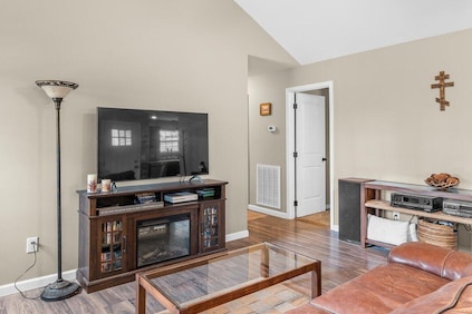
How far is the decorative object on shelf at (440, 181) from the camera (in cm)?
353.3
